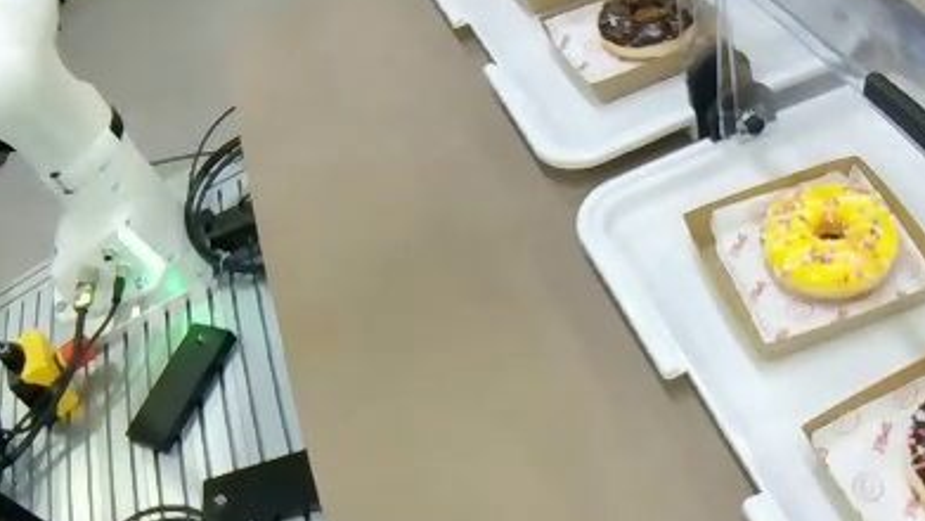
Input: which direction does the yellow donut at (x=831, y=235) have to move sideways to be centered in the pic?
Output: left
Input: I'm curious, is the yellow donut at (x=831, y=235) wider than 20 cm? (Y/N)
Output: N
